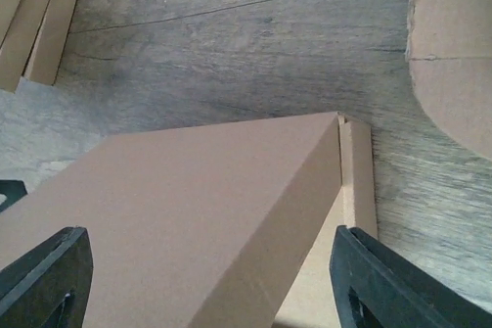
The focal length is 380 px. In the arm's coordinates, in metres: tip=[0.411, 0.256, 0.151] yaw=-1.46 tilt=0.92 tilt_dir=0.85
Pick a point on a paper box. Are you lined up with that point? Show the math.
Paper box: at (10, 62)
Where the gripper would land if lowered straight down: (389, 217)
Offset right in the picture ≈ -0.365 m
Offset up in the picture ≈ 0.149 m
Picture right, in the arm's axes = (cos(yaw), sin(yaw)) = (cos(-1.46), sin(-1.46)) = (0.111, -0.994)
Picture up, in the arm's axes = (-sin(yaw), cos(yaw)) = (0.994, 0.111)
Move = offset right × picture right + offset up × picture up = -0.365 × (0.111, -0.994) + 0.149 × (0.994, 0.111) = (0.108, 0.379) m
Target = tip + move = (0.411, 0.256) + (0.108, 0.379) = (0.519, 0.635) m
Distance to move = √(0.108² + 0.379²) = 0.394 m
Lined up (within 0.02 m)? 0.394 ≥ 0.02, so no
